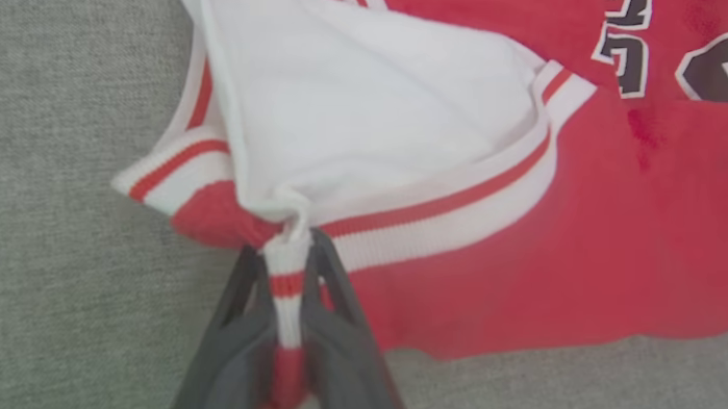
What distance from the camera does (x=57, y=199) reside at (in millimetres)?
131

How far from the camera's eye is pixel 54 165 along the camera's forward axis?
5.26 inches

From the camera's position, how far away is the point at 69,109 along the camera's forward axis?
13.9cm

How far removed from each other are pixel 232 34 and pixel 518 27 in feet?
0.38

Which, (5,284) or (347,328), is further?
(5,284)

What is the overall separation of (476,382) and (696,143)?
0.13m

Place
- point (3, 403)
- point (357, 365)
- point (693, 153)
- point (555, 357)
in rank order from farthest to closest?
point (693, 153) → point (555, 357) → point (3, 403) → point (357, 365)

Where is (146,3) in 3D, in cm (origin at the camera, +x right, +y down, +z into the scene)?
(-6.9, -6.5, 15.7)

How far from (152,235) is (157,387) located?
41 millimetres

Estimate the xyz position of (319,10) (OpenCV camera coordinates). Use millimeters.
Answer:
(-13, -55, 145)

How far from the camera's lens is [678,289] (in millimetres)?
191

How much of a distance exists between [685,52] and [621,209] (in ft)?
0.30

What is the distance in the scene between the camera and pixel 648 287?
0.18 metres

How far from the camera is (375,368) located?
2.89 inches

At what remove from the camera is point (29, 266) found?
0.409ft

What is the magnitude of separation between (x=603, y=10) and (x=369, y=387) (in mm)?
199

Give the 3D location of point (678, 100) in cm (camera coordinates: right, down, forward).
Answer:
(12.4, -4.1, 21.2)

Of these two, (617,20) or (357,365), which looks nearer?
(357,365)

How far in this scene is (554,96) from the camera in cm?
17.8

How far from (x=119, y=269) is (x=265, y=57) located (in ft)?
0.22

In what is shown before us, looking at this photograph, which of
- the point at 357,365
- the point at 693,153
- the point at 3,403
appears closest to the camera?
the point at 357,365

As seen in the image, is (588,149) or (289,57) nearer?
(289,57)

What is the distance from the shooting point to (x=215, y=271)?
0.462 ft
